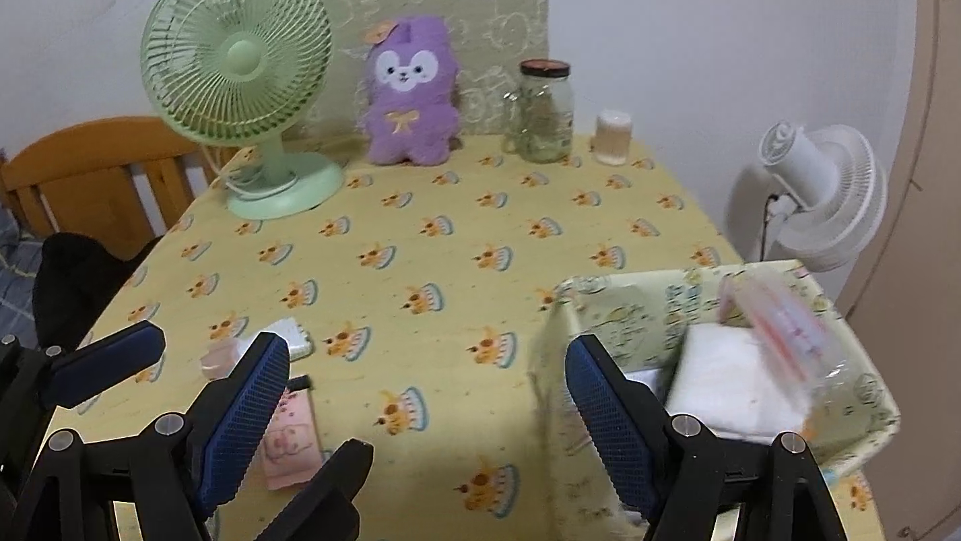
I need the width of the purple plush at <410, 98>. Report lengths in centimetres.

approx. 12.1 centimetres

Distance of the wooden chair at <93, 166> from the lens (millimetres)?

approx. 709 millimetres

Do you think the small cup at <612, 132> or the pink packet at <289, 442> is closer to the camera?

the pink packet

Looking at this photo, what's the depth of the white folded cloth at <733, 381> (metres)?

approx. 0.172 metres

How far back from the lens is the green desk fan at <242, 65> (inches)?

approx. 14.1 inches

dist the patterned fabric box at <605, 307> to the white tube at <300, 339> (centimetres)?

approx. 22.2 centimetres

